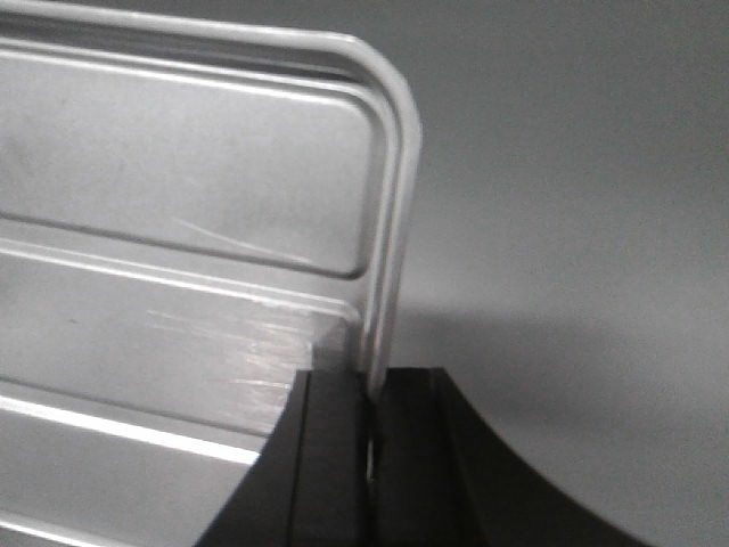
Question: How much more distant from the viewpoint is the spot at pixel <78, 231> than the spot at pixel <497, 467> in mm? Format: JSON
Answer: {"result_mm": 62}

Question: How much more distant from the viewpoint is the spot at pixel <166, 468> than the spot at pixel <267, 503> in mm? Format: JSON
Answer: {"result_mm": 76}

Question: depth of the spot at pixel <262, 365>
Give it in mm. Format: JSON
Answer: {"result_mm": 138}

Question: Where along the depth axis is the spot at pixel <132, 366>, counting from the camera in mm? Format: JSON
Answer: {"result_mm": 144}

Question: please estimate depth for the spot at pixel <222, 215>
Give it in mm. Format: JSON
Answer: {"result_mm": 134}

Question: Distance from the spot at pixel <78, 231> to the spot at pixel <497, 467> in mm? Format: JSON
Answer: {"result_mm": 114}

